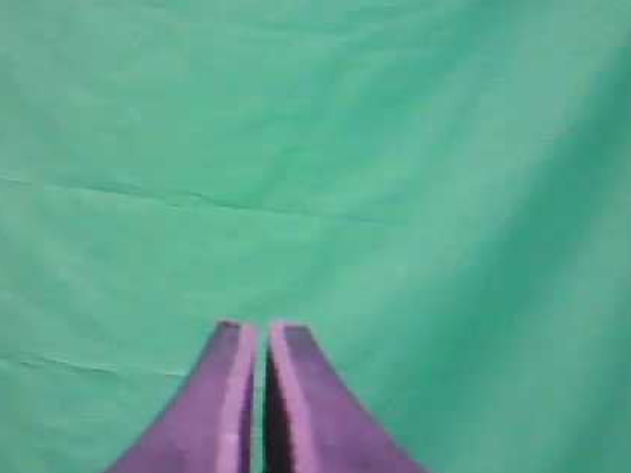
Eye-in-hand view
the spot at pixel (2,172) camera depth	0.978 m
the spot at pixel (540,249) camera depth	1.052 m
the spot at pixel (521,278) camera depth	1.056 m
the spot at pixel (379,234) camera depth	1.035 m
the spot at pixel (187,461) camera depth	0.078 m
